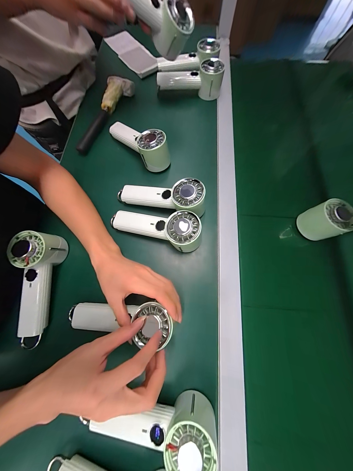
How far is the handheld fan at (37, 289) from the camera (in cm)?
26.3
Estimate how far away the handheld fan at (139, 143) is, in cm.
35.0
